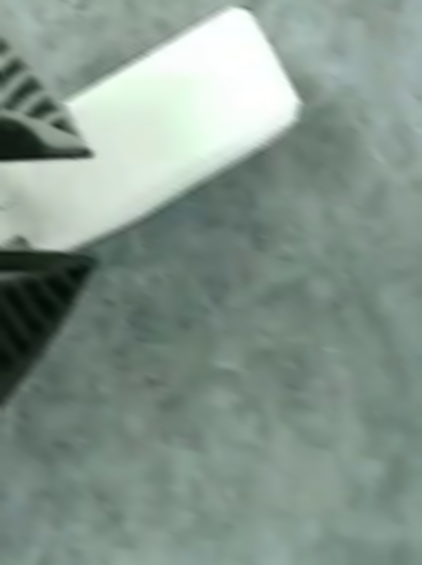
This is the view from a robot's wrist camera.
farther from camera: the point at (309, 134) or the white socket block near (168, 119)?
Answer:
point at (309, 134)
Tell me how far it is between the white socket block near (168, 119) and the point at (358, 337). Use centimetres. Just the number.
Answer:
5.9
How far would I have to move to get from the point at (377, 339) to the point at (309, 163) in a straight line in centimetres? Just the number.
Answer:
3.5
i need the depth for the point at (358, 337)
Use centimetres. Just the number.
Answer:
15.5
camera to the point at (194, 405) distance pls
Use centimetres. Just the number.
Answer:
15.3
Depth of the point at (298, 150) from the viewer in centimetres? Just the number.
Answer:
15.2
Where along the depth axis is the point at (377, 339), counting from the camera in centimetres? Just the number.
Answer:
15.6
